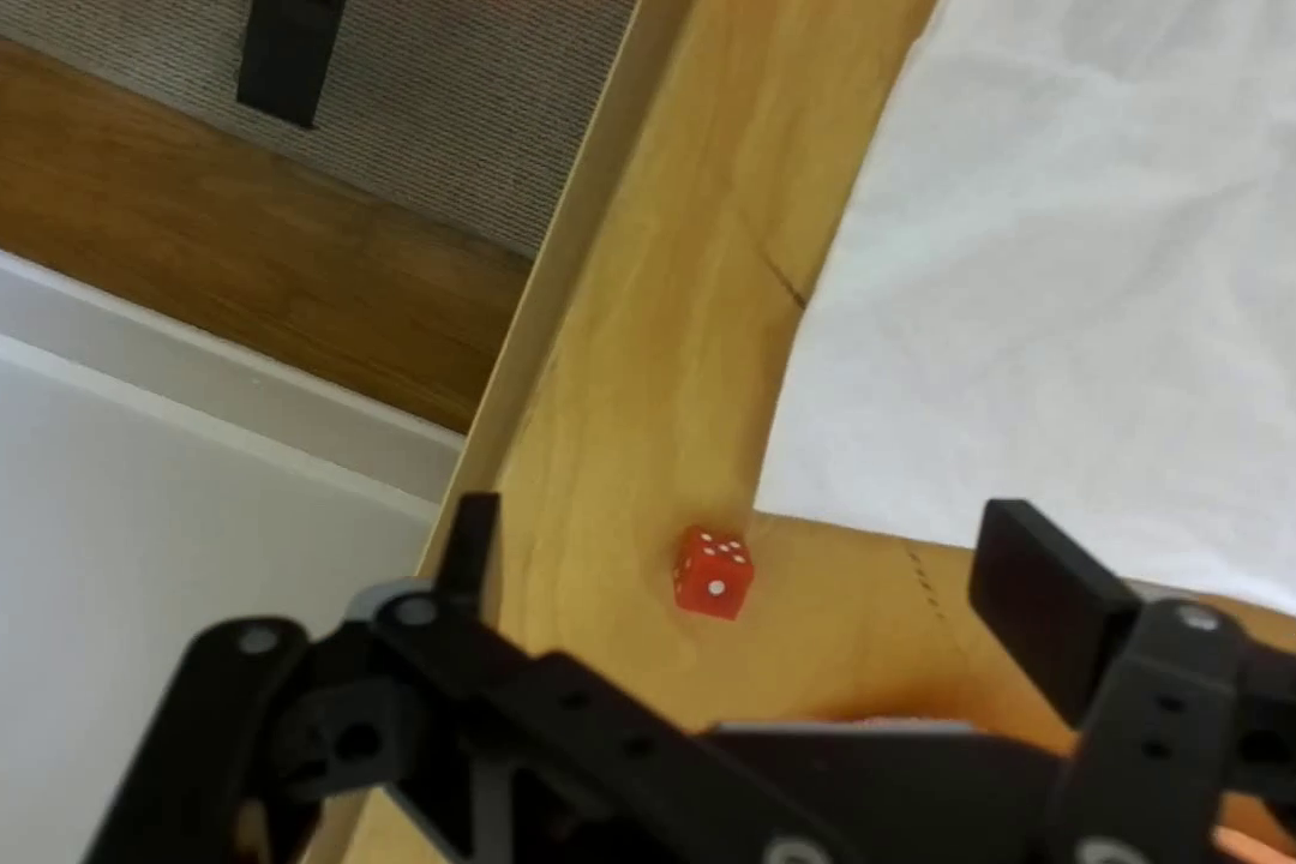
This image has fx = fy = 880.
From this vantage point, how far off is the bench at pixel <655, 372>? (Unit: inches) 8.1 in from the camera.
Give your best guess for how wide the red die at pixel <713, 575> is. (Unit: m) My estimate is 0.019 m.
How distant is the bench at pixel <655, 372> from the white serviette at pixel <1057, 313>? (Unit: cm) Around 9.0 cm.
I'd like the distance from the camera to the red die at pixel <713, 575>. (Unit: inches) It's 8.3 in away.
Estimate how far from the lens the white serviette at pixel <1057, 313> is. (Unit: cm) 19.7 cm, roughly.
